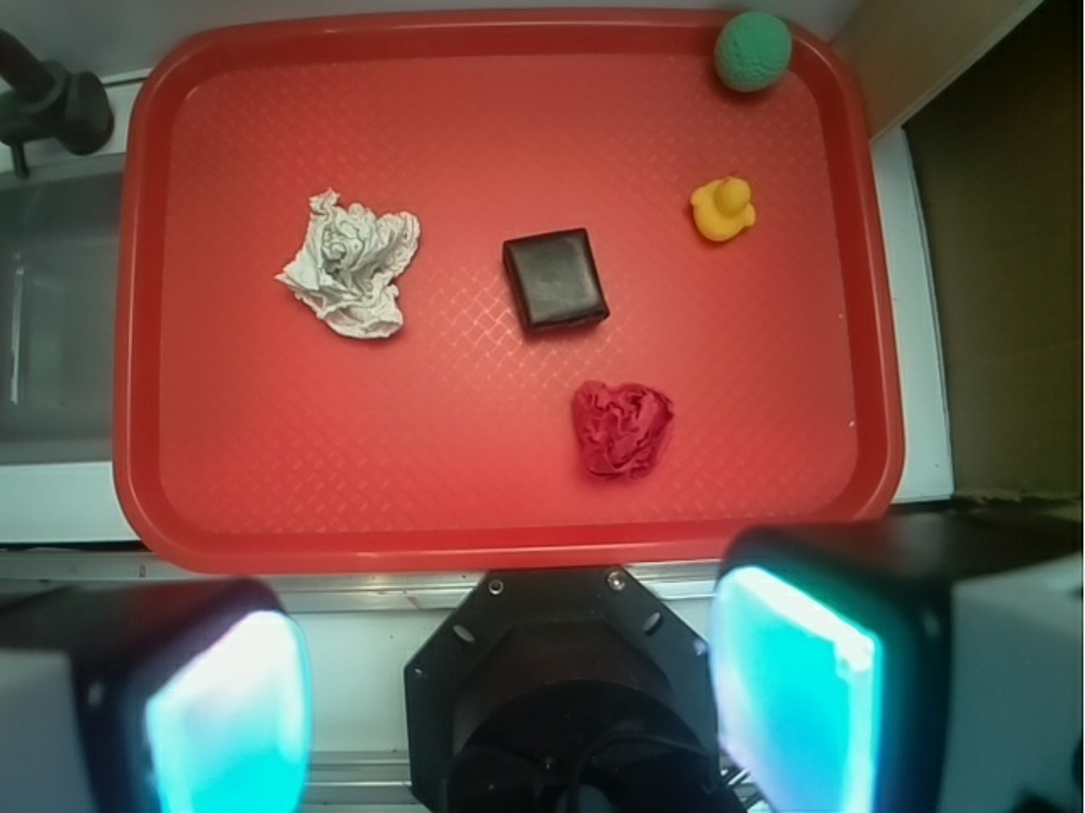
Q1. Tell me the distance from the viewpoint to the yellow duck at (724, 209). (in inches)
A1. 11

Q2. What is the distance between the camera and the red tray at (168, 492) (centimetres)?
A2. 27

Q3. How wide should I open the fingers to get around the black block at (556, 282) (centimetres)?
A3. 4

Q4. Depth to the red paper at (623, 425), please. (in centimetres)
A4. 26

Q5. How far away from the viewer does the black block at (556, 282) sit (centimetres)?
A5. 27

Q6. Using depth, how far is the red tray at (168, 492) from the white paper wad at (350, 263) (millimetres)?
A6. 145

